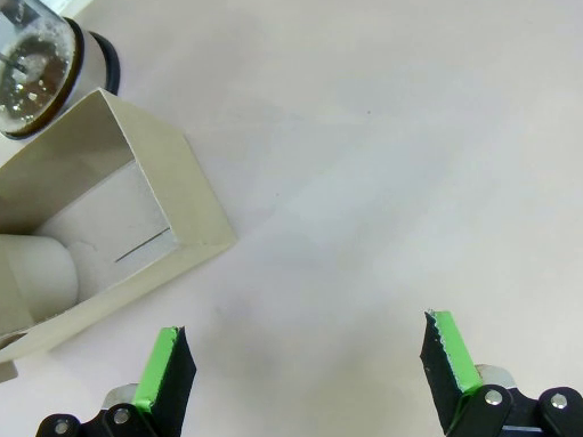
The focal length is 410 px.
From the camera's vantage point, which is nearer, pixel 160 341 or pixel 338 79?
pixel 160 341

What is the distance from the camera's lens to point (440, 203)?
235 mm

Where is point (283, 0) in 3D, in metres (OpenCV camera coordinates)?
(-0.006, -0.154, 0.264)

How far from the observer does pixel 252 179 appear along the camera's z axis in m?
0.255

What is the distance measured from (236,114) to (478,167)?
0.156m

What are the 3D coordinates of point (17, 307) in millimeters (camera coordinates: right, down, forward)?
(-140, 45, 176)

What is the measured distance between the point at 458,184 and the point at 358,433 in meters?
0.164

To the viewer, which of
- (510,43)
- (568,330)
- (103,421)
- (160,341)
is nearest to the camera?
(103,421)

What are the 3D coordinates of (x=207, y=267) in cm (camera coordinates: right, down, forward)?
(-5.3, 3.1, 25.5)

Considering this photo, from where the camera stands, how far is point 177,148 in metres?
0.234

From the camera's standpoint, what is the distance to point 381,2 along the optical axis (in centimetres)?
25.3

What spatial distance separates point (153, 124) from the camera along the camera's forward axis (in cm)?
21.5

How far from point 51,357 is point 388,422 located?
24.8 cm

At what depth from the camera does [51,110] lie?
226 millimetres

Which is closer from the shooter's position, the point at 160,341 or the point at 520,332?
the point at 160,341

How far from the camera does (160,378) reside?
0.109 metres

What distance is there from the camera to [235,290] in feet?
0.822

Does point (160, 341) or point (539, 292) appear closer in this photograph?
point (160, 341)

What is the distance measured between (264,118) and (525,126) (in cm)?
16.9

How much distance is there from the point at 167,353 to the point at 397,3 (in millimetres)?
255

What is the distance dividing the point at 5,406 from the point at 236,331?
23.9cm

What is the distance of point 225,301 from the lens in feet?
0.823

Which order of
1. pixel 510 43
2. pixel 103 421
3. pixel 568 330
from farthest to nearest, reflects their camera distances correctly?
pixel 510 43 > pixel 568 330 > pixel 103 421
